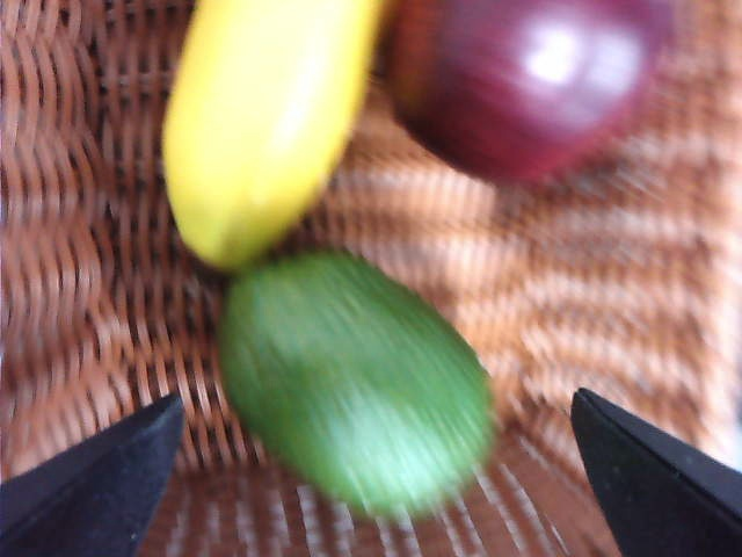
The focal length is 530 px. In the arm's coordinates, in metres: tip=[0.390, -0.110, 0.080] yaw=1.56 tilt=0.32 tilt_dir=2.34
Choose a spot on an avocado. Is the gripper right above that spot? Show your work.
Avocado: pixel (354, 382)
Spot straight below the gripper: (383, 405)
Gap right in the image ≈ -0.007 m
Gap up in the image ≈ 0.007 m
Image right, in the arm's axes = (cos(yaw), sin(yaw)) = (cos(1.56), sin(1.56)) = (0.011, 1.000)
Image up, in the arm's axes = (-sin(yaw), cos(yaw)) = (-1.000, 0.011)
Move = gap right * image right + gap up * image up = -0.007 * (0.011, 1.000) + 0.007 * (-1.000, 0.011) = (-0.007, -0.007) m
Target = tip + move = (0.390, -0.110) + (-0.007, -0.007) = (0.383, -0.117) m
Distance to move = sqrt((-0.007)^2 + (-0.007)^2) = 0.010 m
Lined up (within 0.02 m)? 0.010 < 0.02, so yes
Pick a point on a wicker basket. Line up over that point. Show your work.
Wicker basket: pixel (579, 267)
Spot straight below the gripper: (383, 405)
Gap right in the image ≈ 0.072 m
Gap up in the image ≈ 0.027 m
Image right, in the arm's axes = (cos(yaw), sin(yaw)) = (cos(1.56), sin(1.56)) = (0.011, 1.000)
Image up, in the arm's axes = (-sin(yaw), cos(yaw)) = (-1.000, 0.011)
Move = gap right * image right + gap up * image up = 0.072 * (0.011, 1.000) + 0.027 * (-1.000, 0.011) = (-0.026, 0.072) m
Target = tip + move = (0.390, -0.110) + (-0.026, 0.072) = (0.364, -0.038) m
Distance to move = sqrt((-0.026)^2 + 0.072^2) = 0.077 m
Lined up before moving (within 0.02 m)? 0.077 >= 0.02, so no
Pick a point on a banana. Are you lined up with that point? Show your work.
Banana: pixel (261, 103)
Spot straight below the gripper: (383, 405)
Gap right in the image ≈ -0.026 m
Gap up in the image ≈ 0.069 m
Image right, in the arm's axes = (cos(yaw), sin(yaw)) = (cos(1.56), sin(1.56)) = (0.011, 1.000)
Image up, in the arm's axes = (-sin(yaw), cos(yaw)) = (-1.000, 0.011)
Move = gap right * image right + gap up * image up = -0.026 * (0.011, 1.000) + 0.069 * (-1.000, 0.011) = (-0.069, -0.025) m
Target = tip + move = (0.390, -0.110) + (-0.069, -0.025) = (0.321, -0.135) m
Distance to move = sqrt((-0.069)^2 + (-0.025)^2) = 0.073 m
Lined up (within 0.02 m)? 0.073 >= 0.02, so no
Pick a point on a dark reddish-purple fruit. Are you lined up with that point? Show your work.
Dark reddish-purple fruit: pixel (528, 76)
Spot straight below the gripper: (383, 405)
Gap right in the image ≈ 0.028 m
Gap up in the image ≈ 0.072 m
Image right, in the arm's axes = (cos(yaw), sin(yaw)) = (cos(1.56), sin(1.56)) = (0.011, 1.000)
Image up, in the arm's axes = (-sin(yaw), cos(yaw)) = (-1.000, 0.011)
Move = gap right * image right + gap up * image up = 0.028 * (0.011, 1.000) + 0.072 * (-1.000, 0.011) = (-0.072, 0.029) m
Target = tip + move = (0.390, -0.110) + (-0.072, 0.029) = (0.318, -0.081) m
Distance to move = sqrt((-0.072)^2 + 0.029^2) = 0.078 m
Lined up (within 0.02 m)? 0.078 >= 0.02, so no
